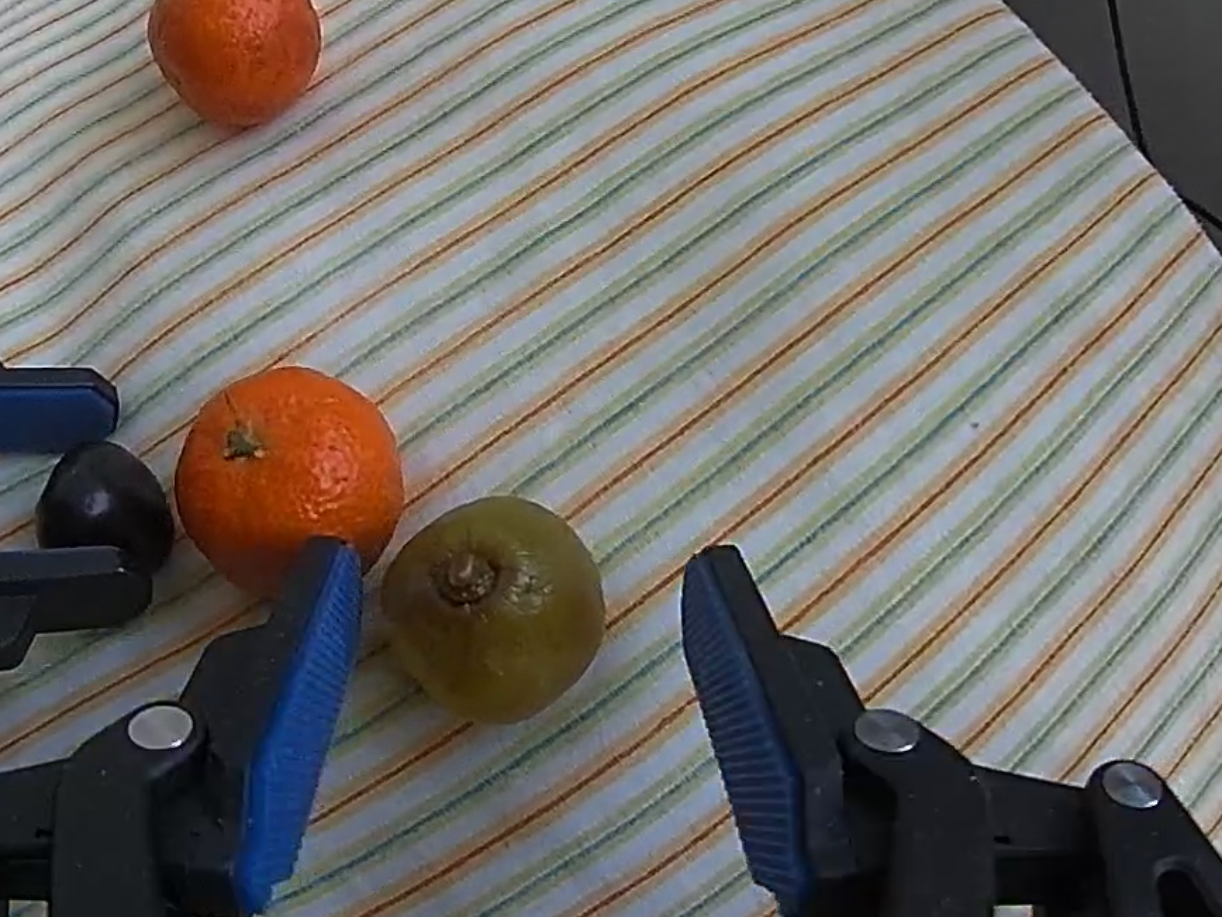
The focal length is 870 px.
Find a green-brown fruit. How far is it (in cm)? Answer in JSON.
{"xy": [494, 607], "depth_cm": 11.6}
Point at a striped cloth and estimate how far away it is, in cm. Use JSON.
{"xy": [787, 161], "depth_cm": 16.8}
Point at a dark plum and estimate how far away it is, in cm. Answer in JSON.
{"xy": [104, 502], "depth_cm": 13.7}
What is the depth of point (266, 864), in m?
0.07
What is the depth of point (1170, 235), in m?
0.15
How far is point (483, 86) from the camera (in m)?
0.18
